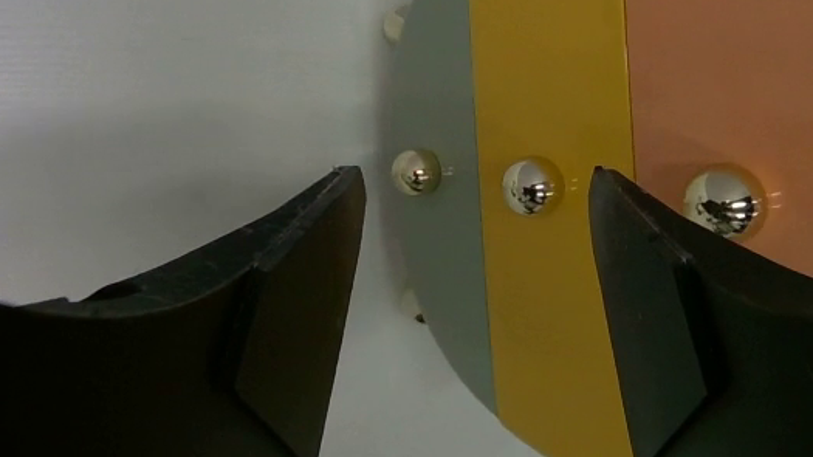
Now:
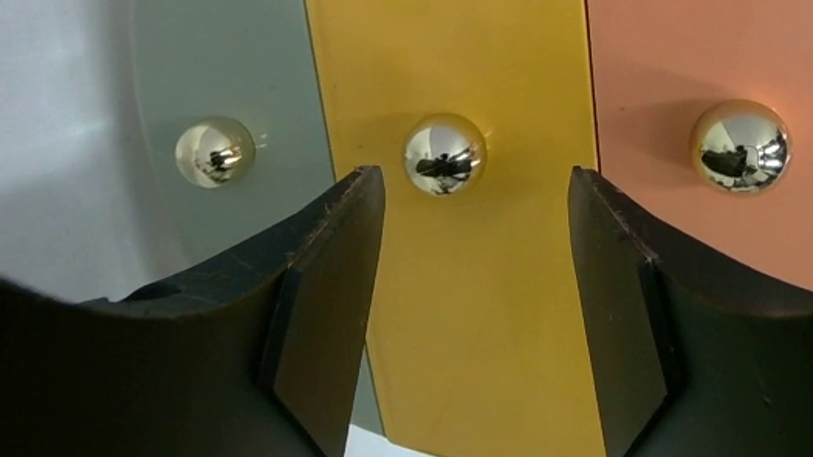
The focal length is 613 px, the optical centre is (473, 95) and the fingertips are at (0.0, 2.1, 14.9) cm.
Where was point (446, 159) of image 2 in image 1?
[533, 188]
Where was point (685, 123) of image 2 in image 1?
[686, 178]
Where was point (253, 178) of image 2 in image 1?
[437, 194]
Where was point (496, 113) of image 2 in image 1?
[572, 162]
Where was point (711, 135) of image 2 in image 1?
[694, 187]
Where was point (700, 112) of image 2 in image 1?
[697, 171]
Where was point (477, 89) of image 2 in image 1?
[561, 142]
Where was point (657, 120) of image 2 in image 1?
[671, 175]
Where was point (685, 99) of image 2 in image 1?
[694, 162]
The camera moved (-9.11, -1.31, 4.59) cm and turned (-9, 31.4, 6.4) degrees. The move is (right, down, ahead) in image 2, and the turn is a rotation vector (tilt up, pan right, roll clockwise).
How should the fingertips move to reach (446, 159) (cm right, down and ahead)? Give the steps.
In image 1: (533, 188)
Lens distortion: small
Without the rotation = (533, 188) rotated by (9, -31.4, -6.4) degrees = (184, 106)
Shift in x = 184 − 446 = -262 px
Pixels from centre = 184 − 473 = -289 px
Depth = (focal length × move right − pixels from centre × move ahead) / shift = (613 × (-9.11) − (-289) × 4.59) / (-262) = (-5584.43 − (-1326.51)) / (-262) = -4257.92 / (-262) = 16.3 cm
Right of the camera = (x − centre x) × depth / focal length = (446 − 473) × 16.3 / 613 = -0.7 cm
Down from the camera = (y − centre y) × depth / focal length = (159 − 95) × 16.3 / 613 = 1.7 cm
Offset = (right, down, depth) − fingertips = (-0.7, 1.7, 16.3) − (0.0, 2.1, 14.9) = (-0.7, -0.4, 1.4) cm
Is that point where the fingertips would close? maybe
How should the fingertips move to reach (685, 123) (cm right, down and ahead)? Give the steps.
In image 1: (686, 178)
Lens distortion: small
Without the rotation = (686, 178) rotated by (9, -31.4, -6.4) degrees = (342, 73)
Shift in x = 342 − 685 = -343 px
Pixels from centre = 342 − 473 = -131 px
Depth = (focal length × move right − pixels from centre × move ahead) / shift = (613 × (-9.11) − (-131) × 4.59) / (-343) = (-5584.43 − (-601.29)) / (-343) = -4983.14 / (-343) = 14.5 cm
Right of the camera = (x − centre x) × depth / focal length = (685 − 473) × 14.5 / 613 = 5.0 cm
Down from the camera = (y − centre y) × depth / focal length = (123 − 95) × 14.5 / 613 = 0.7 cm
Offset = (right, down, depth) − fingertips = (5.0, 0.7, 14.5) − (0.0, 2.1, 14.9) = (5.0, -1.4, -0.4) cm
Is that point where the fingertips would close? no
